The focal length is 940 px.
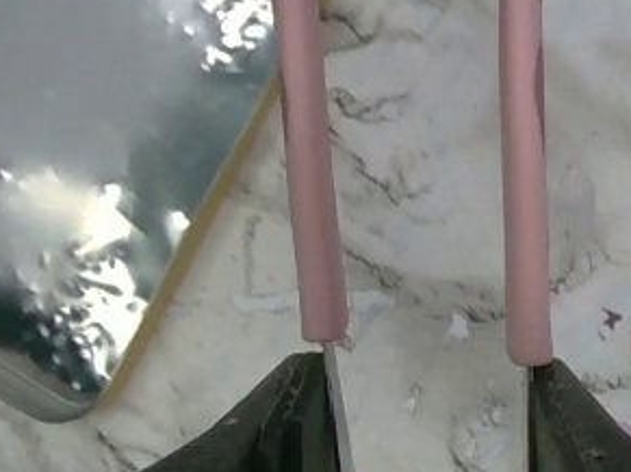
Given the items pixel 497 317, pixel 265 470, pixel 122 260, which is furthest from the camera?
pixel 122 260

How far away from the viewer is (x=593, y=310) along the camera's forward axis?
10.73 inches

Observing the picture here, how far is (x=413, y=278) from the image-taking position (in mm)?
294

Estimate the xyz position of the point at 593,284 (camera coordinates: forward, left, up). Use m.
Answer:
(0.274, -0.083, -0.015)

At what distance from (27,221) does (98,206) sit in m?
0.028

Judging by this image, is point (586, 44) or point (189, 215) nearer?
point (586, 44)

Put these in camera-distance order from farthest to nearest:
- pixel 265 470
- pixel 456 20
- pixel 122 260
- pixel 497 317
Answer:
pixel 122 260
pixel 456 20
pixel 497 317
pixel 265 470

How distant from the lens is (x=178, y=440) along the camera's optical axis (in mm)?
312

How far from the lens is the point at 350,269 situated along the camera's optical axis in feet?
0.990

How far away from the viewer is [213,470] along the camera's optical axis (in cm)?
9.7

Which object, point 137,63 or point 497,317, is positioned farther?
point 137,63

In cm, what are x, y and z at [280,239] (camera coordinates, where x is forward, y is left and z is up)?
(31.2, 1.0, -0.1)

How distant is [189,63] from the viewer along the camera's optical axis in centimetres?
33.0

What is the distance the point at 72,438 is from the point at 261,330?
7.4cm

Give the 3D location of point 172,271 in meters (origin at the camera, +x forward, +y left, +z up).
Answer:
(0.317, 0.045, -0.012)

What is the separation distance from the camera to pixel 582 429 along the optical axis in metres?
0.104

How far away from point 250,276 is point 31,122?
0.328ft

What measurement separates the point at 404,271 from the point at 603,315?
0.063 meters

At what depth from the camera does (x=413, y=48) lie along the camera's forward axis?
307 mm

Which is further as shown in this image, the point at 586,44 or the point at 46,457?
the point at 46,457

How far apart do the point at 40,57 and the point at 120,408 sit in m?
0.128

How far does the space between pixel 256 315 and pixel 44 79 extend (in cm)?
11.7

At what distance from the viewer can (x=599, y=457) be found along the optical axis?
0.095 metres
